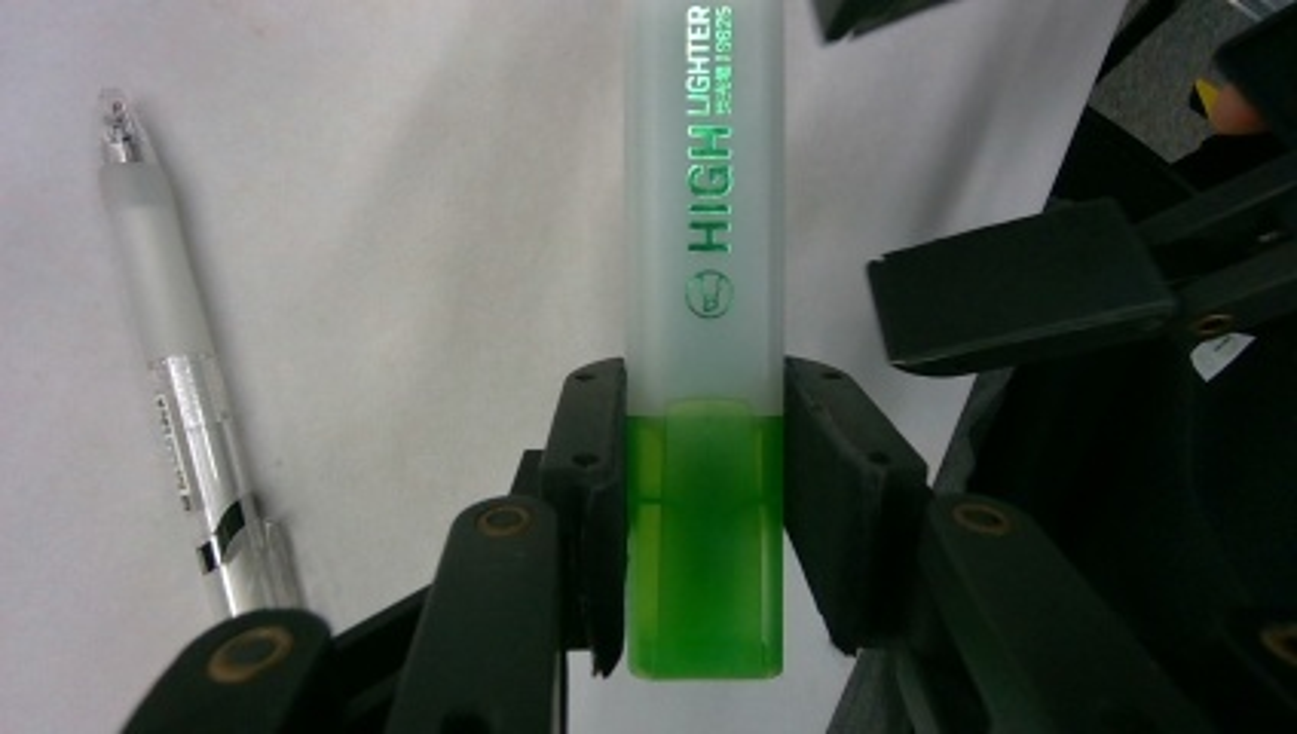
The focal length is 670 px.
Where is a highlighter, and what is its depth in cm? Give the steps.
Pixel: (705, 62)
Endpoints: (628, 339), (781, 339)
Apparent size = 781 − 628 = 153 px
Actual size ≈ 2.0 cm
Depth = focal length × actual size ÷ apparent size = 670 × 2.0 ÷ 153 = 8.8 cm
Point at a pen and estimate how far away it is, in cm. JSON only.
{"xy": [249, 582], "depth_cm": 13.2}
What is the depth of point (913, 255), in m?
0.12
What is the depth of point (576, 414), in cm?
8.2
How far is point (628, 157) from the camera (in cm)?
8.6
